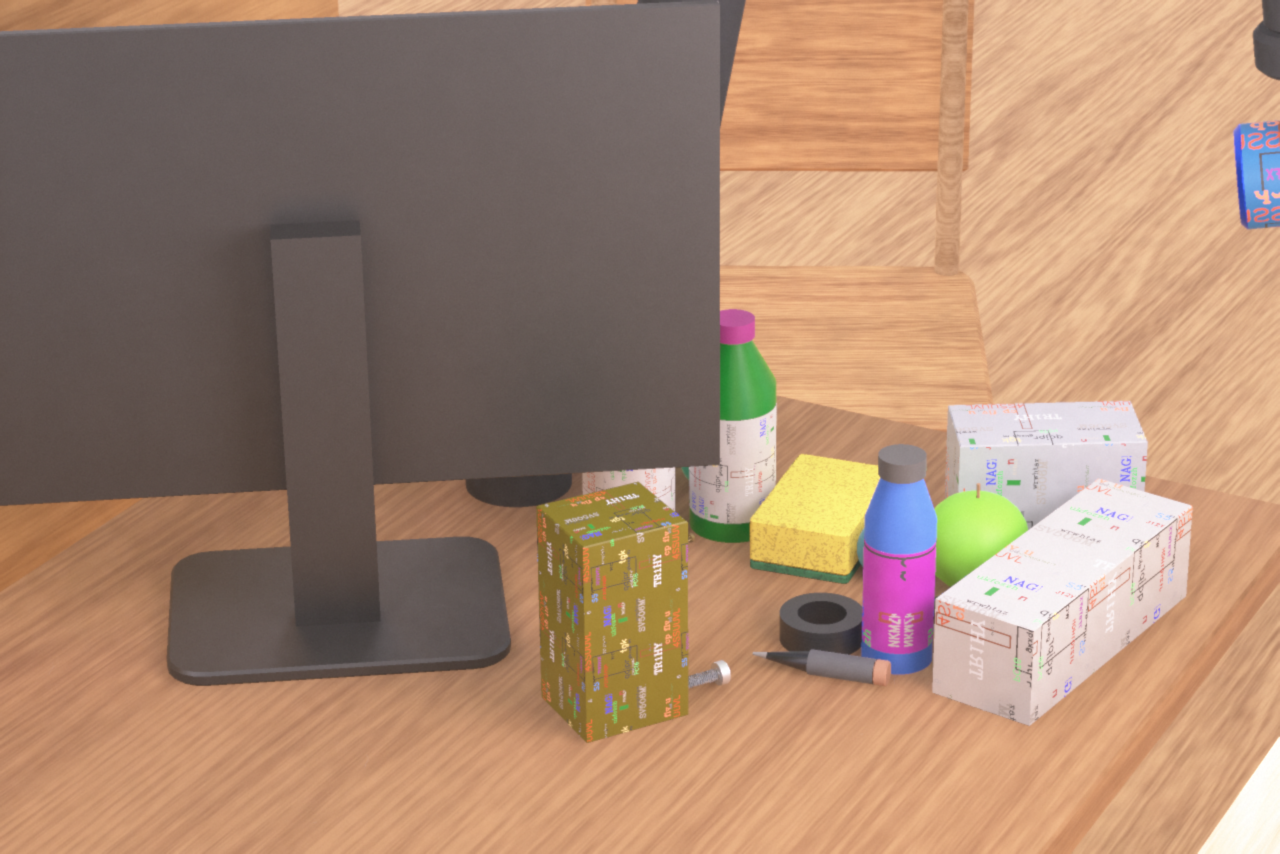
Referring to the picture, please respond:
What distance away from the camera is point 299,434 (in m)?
1.99

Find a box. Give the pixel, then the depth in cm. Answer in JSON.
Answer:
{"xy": [613, 610], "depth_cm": 190.1}

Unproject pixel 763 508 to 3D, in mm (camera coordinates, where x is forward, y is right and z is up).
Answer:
(2131, 83, -55)

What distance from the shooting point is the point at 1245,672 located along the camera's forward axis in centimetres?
364.4

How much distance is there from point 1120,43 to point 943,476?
3566 millimetres

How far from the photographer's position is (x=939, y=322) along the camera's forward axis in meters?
3.42

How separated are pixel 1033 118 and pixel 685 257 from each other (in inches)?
134.92

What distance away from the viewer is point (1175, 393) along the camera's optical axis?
4336mm

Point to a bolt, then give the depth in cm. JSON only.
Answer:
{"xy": [712, 675], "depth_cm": 198.6}

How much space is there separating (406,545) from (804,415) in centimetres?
35.9

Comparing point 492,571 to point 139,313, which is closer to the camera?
point 139,313

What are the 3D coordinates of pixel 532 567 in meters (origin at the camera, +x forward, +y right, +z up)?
(2.139, -0.073, -0.095)

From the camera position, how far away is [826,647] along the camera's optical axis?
201.8cm

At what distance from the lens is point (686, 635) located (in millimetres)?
1935

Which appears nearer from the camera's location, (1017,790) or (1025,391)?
(1017,790)

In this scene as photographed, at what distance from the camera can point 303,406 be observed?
1981 mm

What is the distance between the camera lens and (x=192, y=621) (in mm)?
2055

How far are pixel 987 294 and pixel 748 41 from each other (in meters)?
1.30

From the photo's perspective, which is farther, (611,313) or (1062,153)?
(1062,153)
